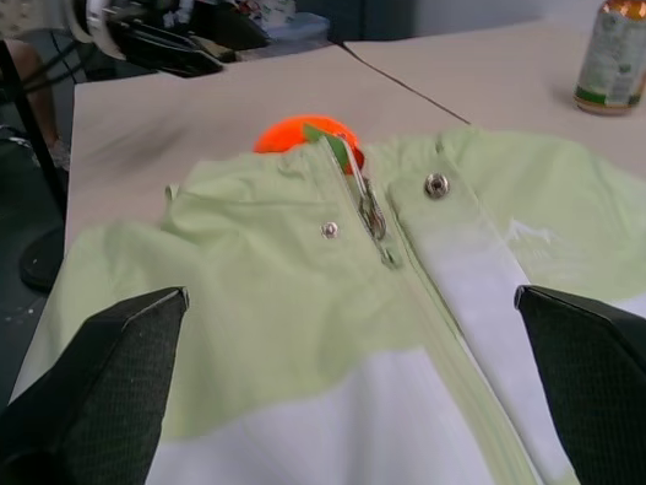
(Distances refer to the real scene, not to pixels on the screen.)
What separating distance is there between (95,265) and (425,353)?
171 mm

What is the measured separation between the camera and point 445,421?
0.188m

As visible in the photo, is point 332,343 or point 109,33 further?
point 109,33

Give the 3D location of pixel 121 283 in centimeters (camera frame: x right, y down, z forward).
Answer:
(-10.0, 2.0, 23.9)

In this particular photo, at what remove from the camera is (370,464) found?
174mm

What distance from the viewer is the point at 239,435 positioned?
0.601 feet

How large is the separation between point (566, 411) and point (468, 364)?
0.129 m

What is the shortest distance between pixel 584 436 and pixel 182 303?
0.262ft

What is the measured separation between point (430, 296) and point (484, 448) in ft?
0.254

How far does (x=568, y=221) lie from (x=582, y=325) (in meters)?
0.232

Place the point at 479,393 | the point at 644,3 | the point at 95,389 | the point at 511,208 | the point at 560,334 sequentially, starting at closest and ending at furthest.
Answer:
the point at 95,389 → the point at 560,334 → the point at 479,393 → the point at 511,208 → the point at 644,3

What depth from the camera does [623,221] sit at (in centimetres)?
29.1

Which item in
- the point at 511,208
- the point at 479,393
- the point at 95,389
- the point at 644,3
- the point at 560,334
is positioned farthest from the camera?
the point at 644,3

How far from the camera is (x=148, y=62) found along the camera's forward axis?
350mm

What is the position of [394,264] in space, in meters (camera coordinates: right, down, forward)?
(0.036, 0.011, 0.250)

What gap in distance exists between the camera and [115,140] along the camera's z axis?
0.481 meters

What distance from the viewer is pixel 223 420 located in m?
0.187

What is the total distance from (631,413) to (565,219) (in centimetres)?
24.6

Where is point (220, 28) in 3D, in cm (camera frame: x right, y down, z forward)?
(-7.6, -15.7, 35.8)

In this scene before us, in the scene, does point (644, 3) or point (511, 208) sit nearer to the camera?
point (511, 208)

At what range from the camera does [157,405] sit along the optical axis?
86 mm

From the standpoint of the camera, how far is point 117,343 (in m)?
0.070
